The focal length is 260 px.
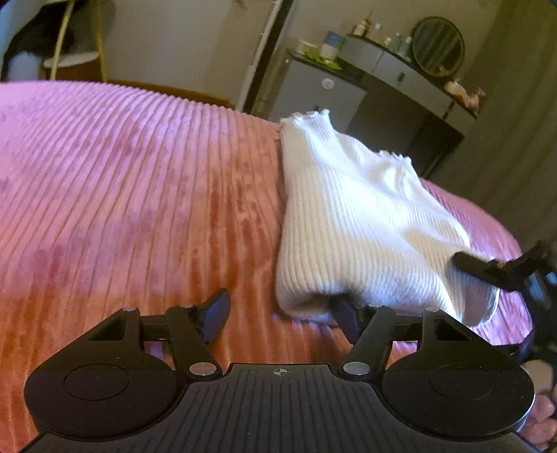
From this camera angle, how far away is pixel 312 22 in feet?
3.59

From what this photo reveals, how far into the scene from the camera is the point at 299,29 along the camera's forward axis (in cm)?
113.0

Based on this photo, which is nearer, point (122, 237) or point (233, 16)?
point (122, 237)

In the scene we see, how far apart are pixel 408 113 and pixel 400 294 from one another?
71.75 inches

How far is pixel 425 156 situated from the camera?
155.7 cm

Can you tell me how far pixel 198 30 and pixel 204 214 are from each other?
1.57 meters

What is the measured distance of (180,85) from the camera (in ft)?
4.62

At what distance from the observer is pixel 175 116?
10.82 inches

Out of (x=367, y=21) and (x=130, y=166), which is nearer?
(x=130, y=166)

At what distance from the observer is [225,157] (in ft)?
0.82

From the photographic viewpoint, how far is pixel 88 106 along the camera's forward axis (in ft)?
0.73

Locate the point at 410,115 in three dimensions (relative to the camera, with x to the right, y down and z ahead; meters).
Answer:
(0.929, -0.793, 1.530)

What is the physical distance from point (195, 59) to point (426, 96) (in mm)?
1341

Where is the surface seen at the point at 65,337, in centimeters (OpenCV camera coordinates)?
(-10.4, 5.3, 8.8)

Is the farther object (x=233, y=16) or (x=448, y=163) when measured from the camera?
(x=448, y=163)

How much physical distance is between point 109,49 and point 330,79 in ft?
4.62

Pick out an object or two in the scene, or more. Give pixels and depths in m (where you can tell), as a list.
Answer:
- pink ribbed bedspread (139, 195): 0.169 m
- small side table (73, 63)
- round mirror (438, 47)
- grey cabinet (317, 94): 1.094 m
- dressing table (411, 77): 1.004 m
- white ribbed garment (359, 223)

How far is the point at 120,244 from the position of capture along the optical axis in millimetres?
136
